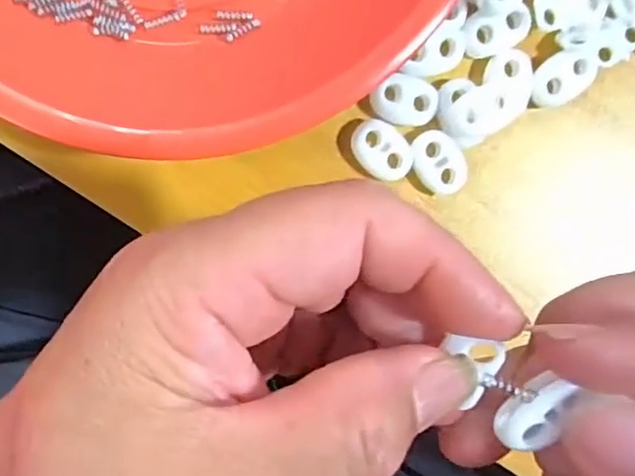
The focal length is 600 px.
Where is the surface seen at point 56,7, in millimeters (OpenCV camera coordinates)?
(-81, -71, 182)

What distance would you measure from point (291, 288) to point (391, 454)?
0.118 ft

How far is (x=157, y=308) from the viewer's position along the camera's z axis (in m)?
0.103

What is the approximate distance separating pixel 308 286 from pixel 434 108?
11.8cm

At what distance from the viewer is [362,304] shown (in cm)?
13.3

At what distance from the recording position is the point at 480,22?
8.19 inches

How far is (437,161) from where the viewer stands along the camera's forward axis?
211 mm

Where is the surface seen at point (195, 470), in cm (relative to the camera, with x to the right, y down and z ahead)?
(-2.2, 4.1, 10.1)

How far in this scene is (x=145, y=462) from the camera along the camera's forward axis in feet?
0.325

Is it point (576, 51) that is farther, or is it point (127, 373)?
point (576, 51)

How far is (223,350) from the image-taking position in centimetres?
10.8

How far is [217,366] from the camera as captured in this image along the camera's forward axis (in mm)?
109

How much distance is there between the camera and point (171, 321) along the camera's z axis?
4.05 inches

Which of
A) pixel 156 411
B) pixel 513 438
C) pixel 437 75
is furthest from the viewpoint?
pixel 437 75

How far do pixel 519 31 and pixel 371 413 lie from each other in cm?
15.1

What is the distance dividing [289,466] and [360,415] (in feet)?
0.052

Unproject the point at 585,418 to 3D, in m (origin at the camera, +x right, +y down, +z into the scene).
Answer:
(0.052, 0.037, 0.127)

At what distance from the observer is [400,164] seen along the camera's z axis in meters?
0.210

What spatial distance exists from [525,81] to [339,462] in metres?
0.153

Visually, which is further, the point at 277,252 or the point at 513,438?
the point at 513,438

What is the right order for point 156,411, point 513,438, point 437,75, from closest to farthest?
1. point 156,411
2. point 513,438
3. point 437,75

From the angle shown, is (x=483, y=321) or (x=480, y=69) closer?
(x=483, y=321)

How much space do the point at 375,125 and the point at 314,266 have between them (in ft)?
0.351
